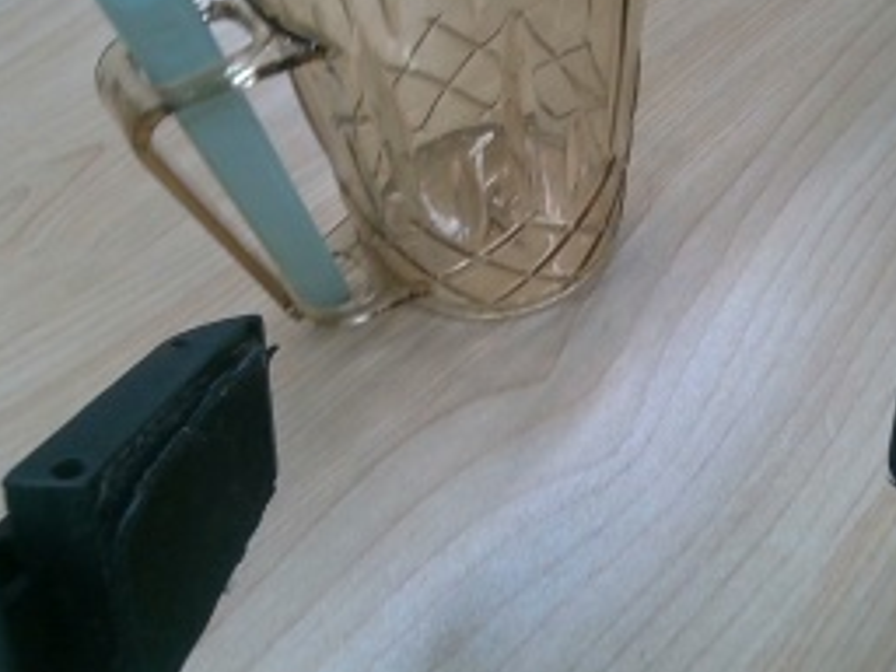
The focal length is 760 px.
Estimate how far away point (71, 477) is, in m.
0.06
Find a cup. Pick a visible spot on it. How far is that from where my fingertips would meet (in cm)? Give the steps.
Where the fingertips would meet: at (569, 351), depth ≈ 11.2 cm
Cup: at (442, 1), depth ≈ 11.0 cm
Ahead = object depth - fingertip depth = 11.0 - 11.2 = -0.2 cm
Right of the fingertips ≈ -1.9 cm
Down from the fingertips ≈ -5.1 cm
Straight-line distance = sqrt(ahead^2 + right^2 + down^2) = sqrt((-0.2)^2 + (-1.9)^2 + (-5.1)^2) = 5.4 cm
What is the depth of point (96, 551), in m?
0.06
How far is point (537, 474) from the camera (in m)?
0.17
